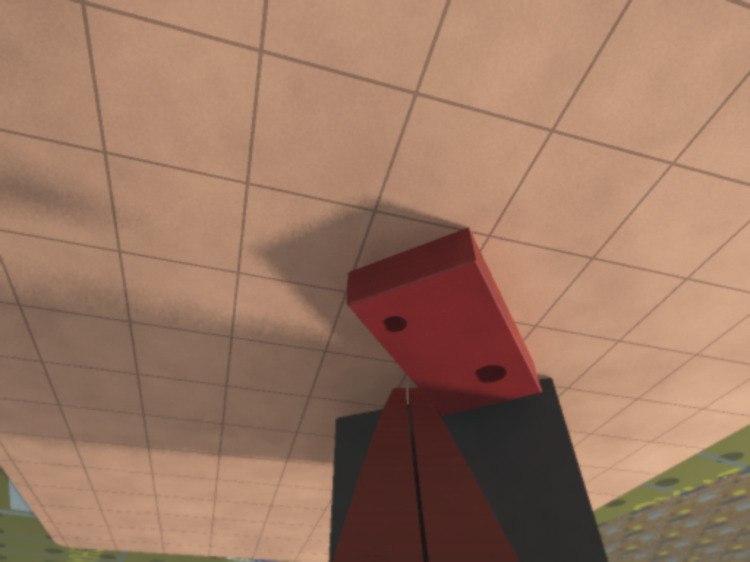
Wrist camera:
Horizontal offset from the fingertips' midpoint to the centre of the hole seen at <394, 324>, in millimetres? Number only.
4
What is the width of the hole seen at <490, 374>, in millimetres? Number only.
13
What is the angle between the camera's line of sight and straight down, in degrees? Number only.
47
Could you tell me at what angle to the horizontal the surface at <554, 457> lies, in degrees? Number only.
90
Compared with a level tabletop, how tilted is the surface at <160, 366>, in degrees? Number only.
0
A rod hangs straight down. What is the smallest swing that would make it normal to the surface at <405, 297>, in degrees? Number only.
0
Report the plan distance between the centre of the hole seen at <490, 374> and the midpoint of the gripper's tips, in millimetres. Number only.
52
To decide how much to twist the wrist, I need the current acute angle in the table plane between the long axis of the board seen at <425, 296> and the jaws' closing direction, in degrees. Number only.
63
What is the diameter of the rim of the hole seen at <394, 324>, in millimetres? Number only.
9
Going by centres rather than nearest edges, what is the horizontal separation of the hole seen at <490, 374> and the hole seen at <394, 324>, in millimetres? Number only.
52
